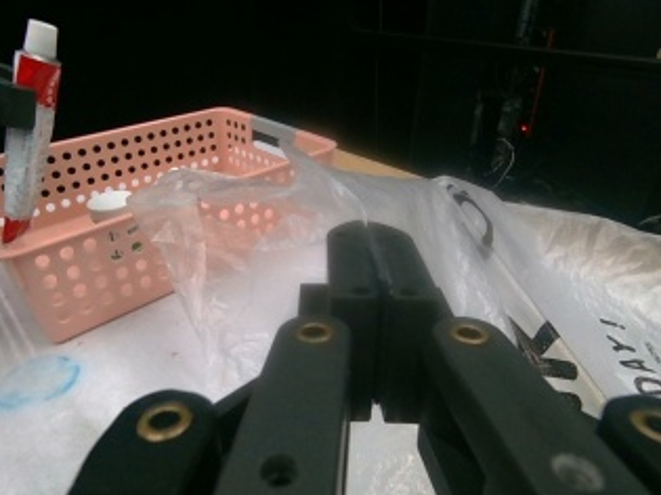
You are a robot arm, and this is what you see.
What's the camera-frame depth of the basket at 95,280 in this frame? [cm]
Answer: 31.4 centimetres
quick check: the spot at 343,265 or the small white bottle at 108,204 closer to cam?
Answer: the spot at 343,265
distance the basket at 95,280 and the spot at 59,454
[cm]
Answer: 11.5 centimetres
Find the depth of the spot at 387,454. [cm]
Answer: 23.9 centimetres
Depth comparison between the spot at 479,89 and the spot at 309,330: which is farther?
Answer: the spot at 479,89
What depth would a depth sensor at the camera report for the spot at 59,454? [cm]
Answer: 24.4 centimetres
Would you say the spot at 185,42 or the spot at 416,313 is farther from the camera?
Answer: the spot at 185,42
